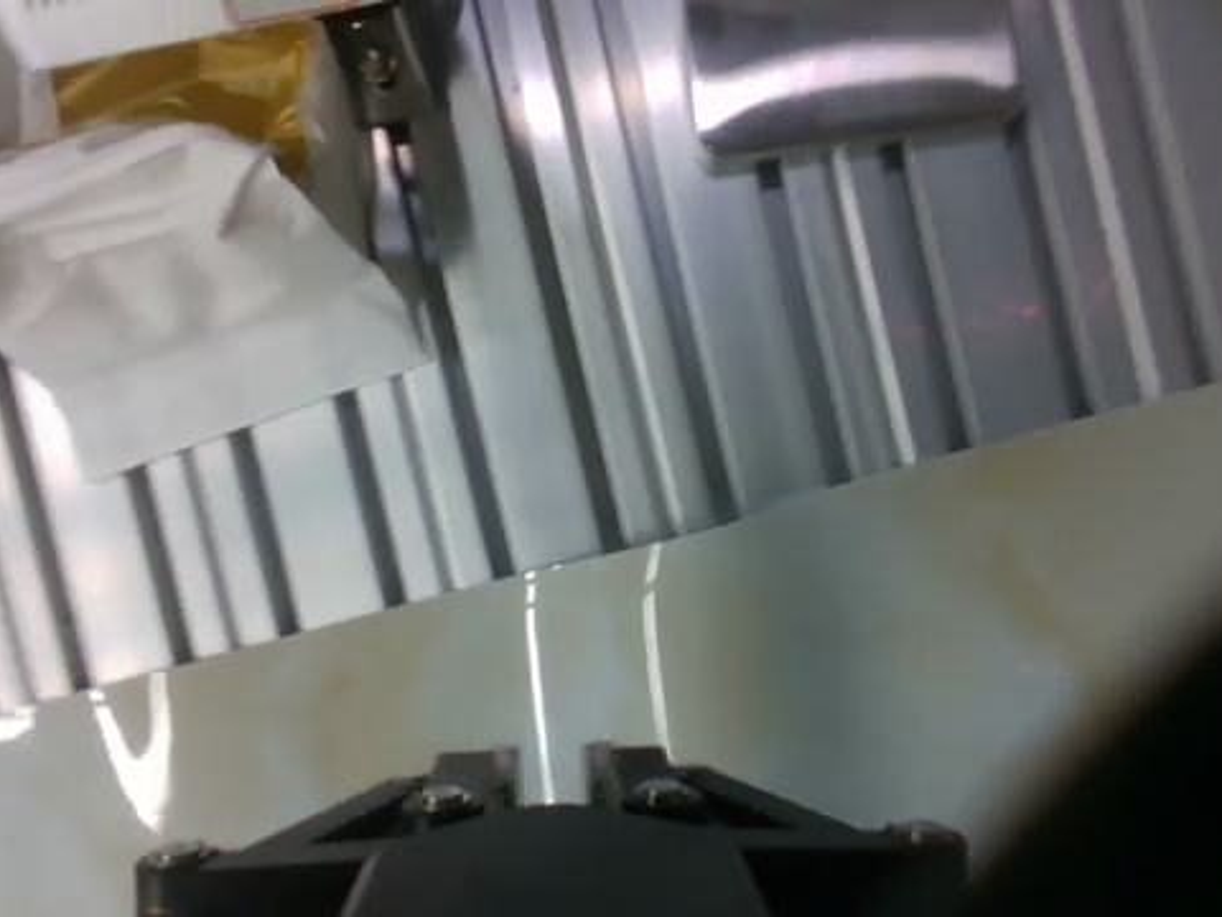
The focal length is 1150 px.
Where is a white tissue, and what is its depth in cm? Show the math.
Pixel: (161, 281)
Edges: (119, 125), (227, 432)
Apparent size = √((227 − 119)² + (432 − 125)²) = 325 px
True size ≈ 11.0 cm
Depth = focal length × true size ÷ apparent size = 1150 × 11.0 ÷ 325 = 38.9 cm
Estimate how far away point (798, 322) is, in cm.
38.4
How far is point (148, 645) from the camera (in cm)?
41.0
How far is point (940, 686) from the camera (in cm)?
38.1
